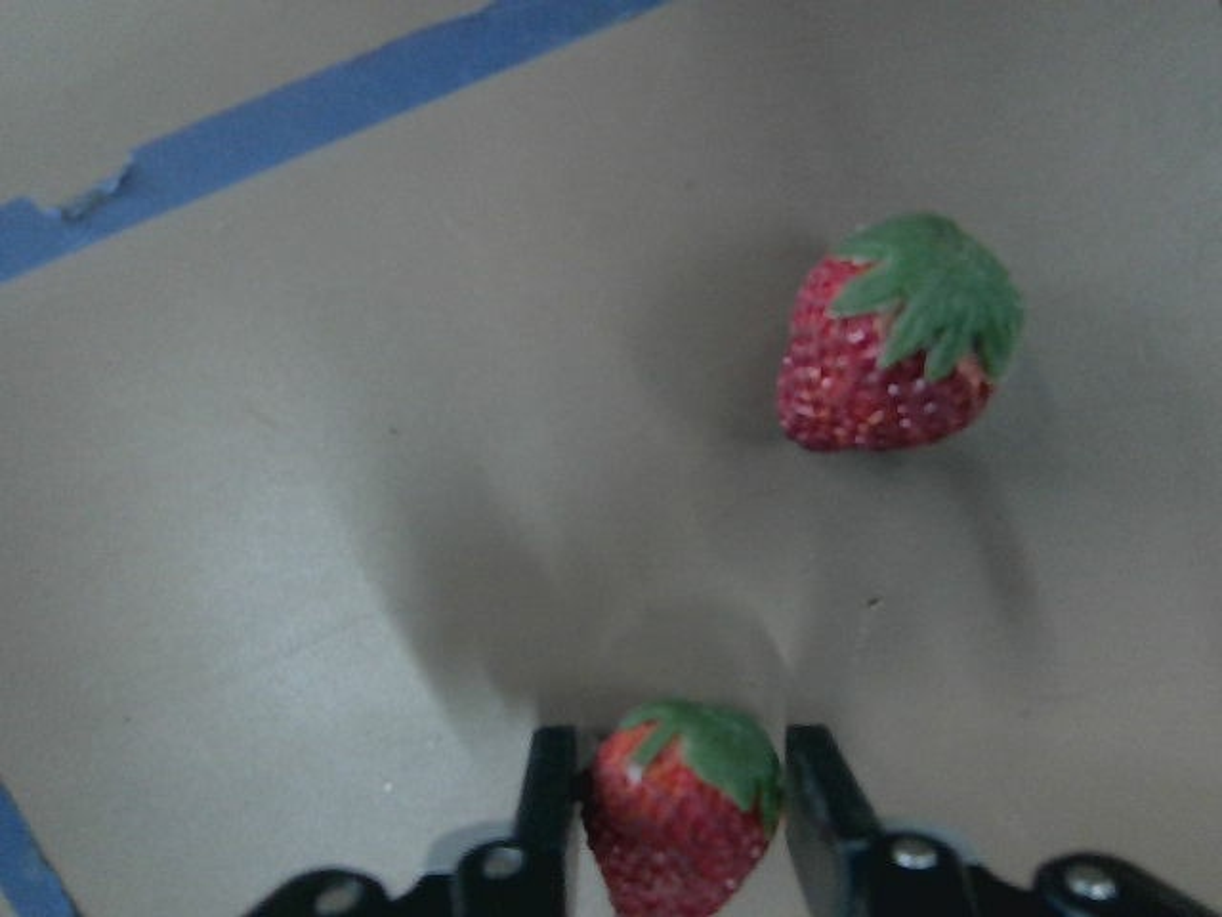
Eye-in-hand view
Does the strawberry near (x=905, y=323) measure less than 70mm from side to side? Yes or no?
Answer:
yes
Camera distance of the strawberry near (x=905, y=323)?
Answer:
Approximately 118mm.
